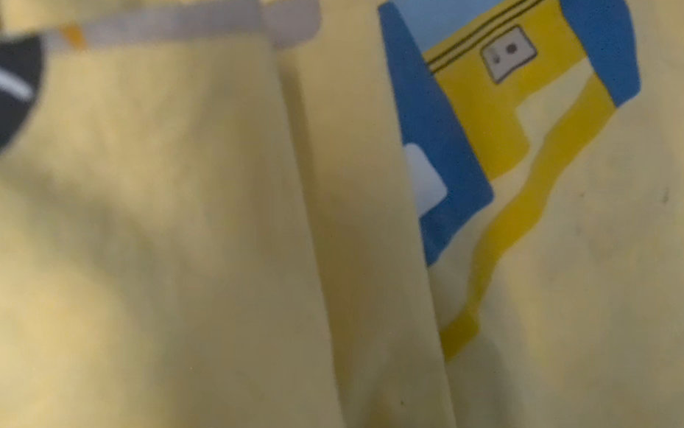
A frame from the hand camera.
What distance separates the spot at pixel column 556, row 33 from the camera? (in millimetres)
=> 149 millimetres
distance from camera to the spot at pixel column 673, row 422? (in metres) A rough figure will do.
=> 0.17 metres
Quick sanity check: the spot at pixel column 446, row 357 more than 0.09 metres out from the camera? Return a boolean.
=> True
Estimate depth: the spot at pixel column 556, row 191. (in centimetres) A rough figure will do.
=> 15 centimetres
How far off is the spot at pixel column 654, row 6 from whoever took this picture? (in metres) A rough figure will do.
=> 0.17 metres
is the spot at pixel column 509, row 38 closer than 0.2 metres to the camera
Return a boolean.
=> True
